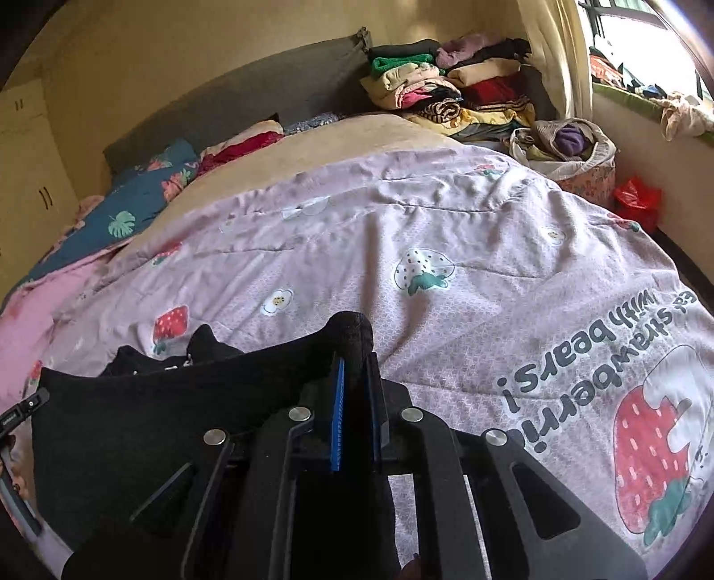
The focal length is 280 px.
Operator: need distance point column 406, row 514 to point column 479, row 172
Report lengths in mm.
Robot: 426 mm
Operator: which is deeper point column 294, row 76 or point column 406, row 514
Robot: point column 294, row 76
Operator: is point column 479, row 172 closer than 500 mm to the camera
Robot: yep
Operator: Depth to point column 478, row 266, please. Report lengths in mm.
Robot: 216 mm
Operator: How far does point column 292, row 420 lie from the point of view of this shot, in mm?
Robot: 72 mm
